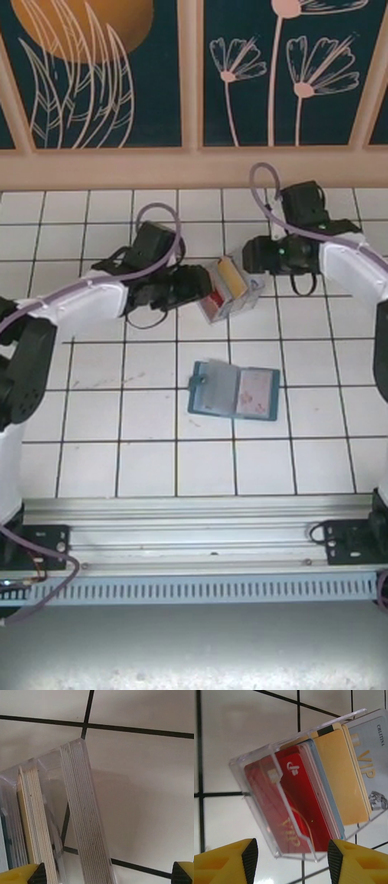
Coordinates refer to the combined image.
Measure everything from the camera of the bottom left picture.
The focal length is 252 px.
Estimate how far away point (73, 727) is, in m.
0.207
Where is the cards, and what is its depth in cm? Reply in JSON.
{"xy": [90, 838], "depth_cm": 12.1}
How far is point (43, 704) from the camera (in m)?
0.218
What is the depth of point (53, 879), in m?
0.135
